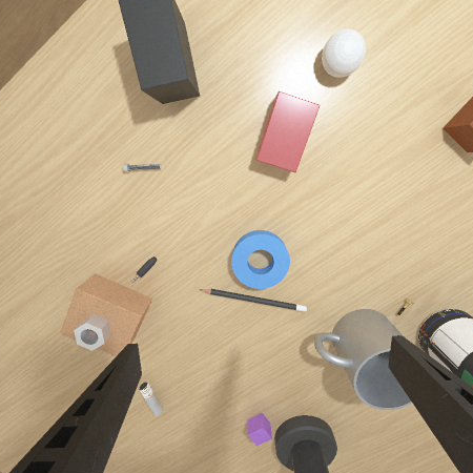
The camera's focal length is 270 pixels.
Prompt: Please report the distance between the lens and the plug @ x=145, y=268. No need to be exact.
Response: 34 centimeters.

Prompt: How far apart sideways are the gripper tips and the mug @ x=360, y=346, and in what direction? No need to be exact.
Response: Right by 13 centimeters.

Prompt: In its own camera frame, must the tool tip rise or drop to point straight at the block @ x=159, y=44?
Response: Up.

Prompt: What is the forward (approach-axis) distance from the jaw tips to the pen @ x=255, y=300? No need to be exact.
Response: 22 centimeters.

Prompt: remaining end effector advance to the nut @ x=90, y=337? No need to be exact.
Response: 18 centimeters.

